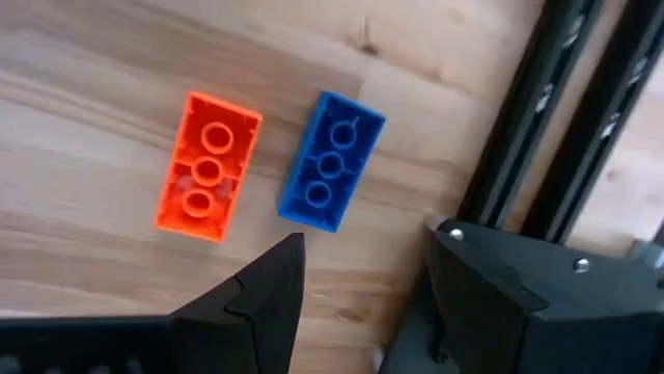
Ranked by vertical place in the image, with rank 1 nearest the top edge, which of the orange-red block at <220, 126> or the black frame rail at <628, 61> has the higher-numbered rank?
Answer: the orange-red block
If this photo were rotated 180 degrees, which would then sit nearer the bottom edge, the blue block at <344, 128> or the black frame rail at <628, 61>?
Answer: the black frame rail
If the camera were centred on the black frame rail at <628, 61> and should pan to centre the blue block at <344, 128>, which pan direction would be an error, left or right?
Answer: right
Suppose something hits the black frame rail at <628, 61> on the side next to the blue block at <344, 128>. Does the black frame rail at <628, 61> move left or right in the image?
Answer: right
